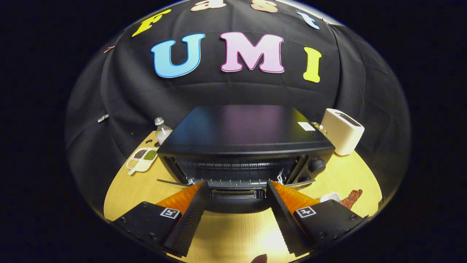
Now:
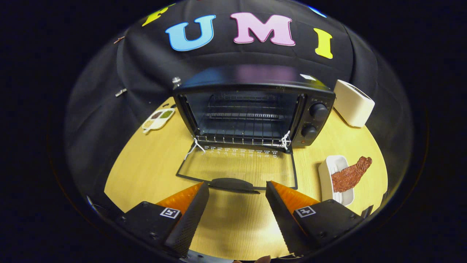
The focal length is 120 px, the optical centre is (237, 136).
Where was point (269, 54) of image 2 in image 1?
[257, 84]
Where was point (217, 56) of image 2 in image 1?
[202, 87]
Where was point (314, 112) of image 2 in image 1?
[313, 169]
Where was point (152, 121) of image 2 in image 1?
[136, 161]
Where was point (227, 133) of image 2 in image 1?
[219, 184]
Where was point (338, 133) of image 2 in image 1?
[330, 167]
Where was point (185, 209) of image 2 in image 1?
on the gripper
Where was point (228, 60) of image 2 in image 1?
[214, 92]
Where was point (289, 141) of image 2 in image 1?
hidden
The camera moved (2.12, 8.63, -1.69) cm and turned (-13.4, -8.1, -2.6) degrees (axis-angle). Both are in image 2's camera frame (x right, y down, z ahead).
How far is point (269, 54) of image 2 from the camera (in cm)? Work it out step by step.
Same point in image 1: (257, 84)
Lens distortion: too large to triangulate
Depth ≈ 51.7 cm
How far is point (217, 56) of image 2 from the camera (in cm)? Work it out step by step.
Same point in image 1: (202, 87)
Lens distortion: too large to triangulate
Depth ≈ 55.0 cm
